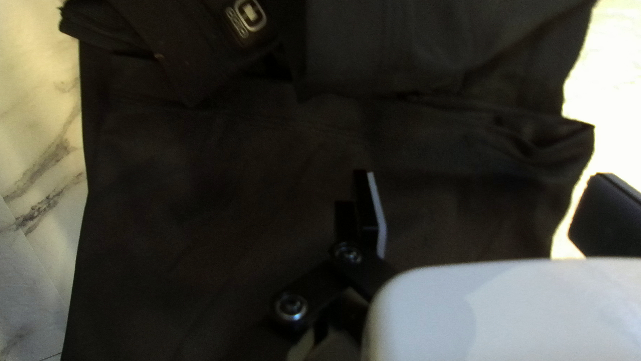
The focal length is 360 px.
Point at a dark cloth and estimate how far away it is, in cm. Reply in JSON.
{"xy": [219, 174], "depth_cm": 20.0}
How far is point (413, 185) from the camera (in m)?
0.18
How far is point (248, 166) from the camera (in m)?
0.20
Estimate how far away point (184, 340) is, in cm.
21.4
